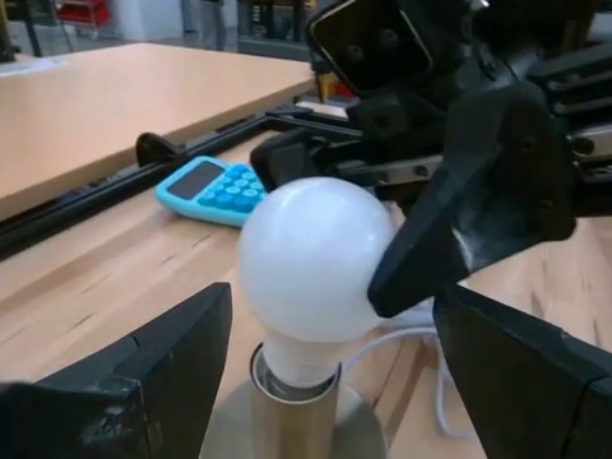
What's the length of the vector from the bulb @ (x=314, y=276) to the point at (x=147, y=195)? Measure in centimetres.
40.7 cm
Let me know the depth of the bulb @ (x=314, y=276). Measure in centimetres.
12.0 cm
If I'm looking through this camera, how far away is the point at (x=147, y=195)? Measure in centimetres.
47.7 cm
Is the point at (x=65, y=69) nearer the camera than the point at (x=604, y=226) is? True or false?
false
